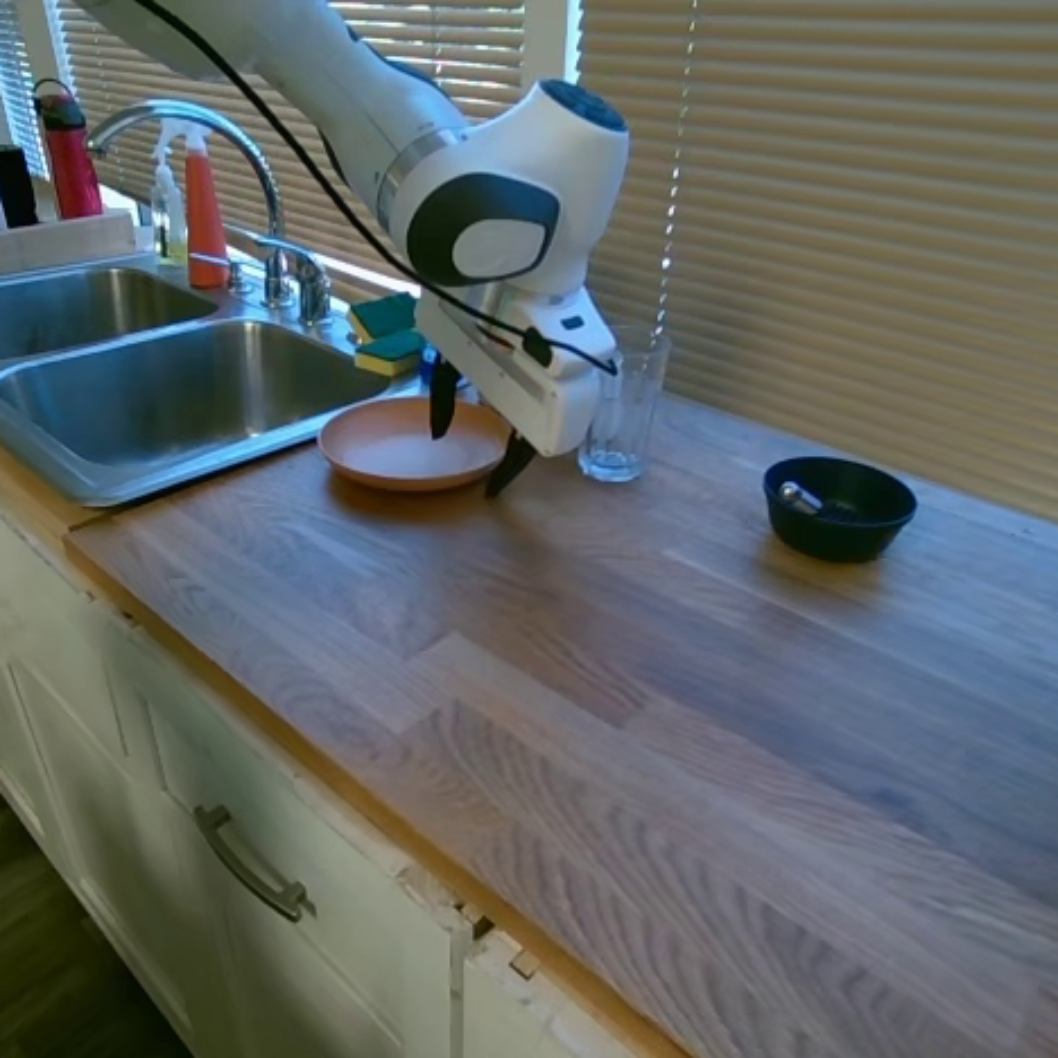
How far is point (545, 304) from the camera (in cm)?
66.4
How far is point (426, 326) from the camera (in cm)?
79.2
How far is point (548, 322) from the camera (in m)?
0.666
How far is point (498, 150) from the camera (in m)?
0.564
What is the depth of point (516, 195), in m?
0.566
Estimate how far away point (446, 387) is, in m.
0.811
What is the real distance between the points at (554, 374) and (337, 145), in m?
0.221
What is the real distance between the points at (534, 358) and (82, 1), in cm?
36.9
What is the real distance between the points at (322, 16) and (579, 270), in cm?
24.0
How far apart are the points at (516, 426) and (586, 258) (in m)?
0.154
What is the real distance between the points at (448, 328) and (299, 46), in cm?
27.0
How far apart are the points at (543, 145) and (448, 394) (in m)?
0.278
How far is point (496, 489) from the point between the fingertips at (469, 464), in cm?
5.3
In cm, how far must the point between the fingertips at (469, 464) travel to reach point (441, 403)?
6.3
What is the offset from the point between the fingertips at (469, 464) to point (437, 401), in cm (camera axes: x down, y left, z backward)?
-5.8, 3.0, 1.3
